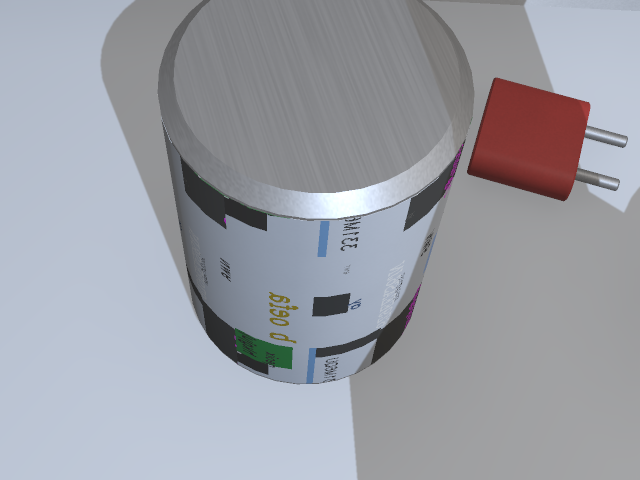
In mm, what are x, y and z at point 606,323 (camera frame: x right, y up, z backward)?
(94, -27, -316)

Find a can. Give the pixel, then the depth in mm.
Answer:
[311, 172], 209 mm

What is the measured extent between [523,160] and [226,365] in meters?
0.12

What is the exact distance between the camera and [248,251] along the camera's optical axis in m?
0.23

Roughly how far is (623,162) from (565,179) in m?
0.03

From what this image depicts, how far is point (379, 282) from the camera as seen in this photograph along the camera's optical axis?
0.24m

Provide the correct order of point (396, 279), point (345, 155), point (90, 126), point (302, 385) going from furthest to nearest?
point (90, 126), point (302, 385), point (396, 279), point (345, 155)

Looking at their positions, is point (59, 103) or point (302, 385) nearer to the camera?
point (302, 385)

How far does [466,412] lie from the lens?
30.0 centimetres

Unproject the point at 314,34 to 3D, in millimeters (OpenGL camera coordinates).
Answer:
(-1, 48, -228)

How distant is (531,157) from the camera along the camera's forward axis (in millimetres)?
330

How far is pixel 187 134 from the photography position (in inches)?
8.41

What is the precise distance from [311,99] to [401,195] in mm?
30

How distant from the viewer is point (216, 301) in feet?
0.88

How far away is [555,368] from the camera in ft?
1.01

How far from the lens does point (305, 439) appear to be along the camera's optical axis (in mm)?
293

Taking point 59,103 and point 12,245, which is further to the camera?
point 59,103

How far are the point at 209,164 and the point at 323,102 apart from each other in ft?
0.10
